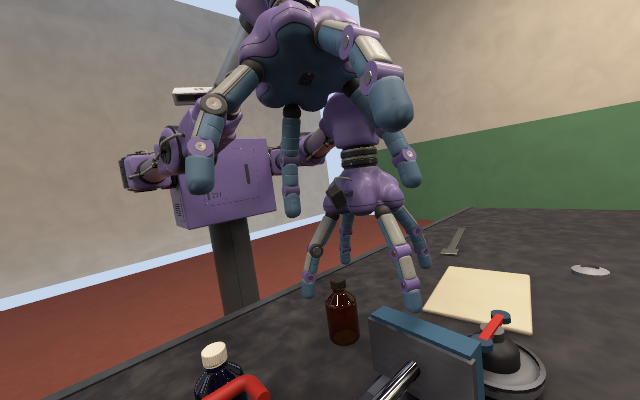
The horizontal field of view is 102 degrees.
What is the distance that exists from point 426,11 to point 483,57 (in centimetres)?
143.7

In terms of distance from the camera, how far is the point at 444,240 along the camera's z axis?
43.46 inches

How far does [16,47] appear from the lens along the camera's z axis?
13.140 ft

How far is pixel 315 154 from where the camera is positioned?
58.5 centimetres

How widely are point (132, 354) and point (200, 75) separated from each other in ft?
18.095

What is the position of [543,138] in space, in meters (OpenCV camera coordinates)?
(3.250, -0.894, 3.757)

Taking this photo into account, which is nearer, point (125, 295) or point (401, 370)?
point (401, 370)

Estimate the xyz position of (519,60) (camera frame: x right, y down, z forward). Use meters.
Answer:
(2.954, -2.065, 3.825)

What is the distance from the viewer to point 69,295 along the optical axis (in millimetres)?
3650

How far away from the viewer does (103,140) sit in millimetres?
4658

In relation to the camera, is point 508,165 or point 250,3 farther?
point 508,165

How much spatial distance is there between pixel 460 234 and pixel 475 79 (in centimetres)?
429.9

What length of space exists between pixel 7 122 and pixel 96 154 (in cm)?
109.4

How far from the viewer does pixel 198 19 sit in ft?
18.663

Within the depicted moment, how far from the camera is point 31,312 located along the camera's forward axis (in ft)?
10.554

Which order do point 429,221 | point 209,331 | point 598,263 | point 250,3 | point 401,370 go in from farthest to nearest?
point 429,221 → point 598,263 → point 209,331 → point 250,3 → point 401,370

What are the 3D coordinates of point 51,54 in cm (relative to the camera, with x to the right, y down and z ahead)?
(-441.3, -239.1, 424.6)

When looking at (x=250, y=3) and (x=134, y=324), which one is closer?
(x=250, y=3)

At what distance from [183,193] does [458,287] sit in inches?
33.90

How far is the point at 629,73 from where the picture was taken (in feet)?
10.105

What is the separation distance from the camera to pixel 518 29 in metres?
3.776

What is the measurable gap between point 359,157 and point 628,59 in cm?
476.5

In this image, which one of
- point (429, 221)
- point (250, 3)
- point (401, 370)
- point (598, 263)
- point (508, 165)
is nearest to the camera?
point (401, 370)
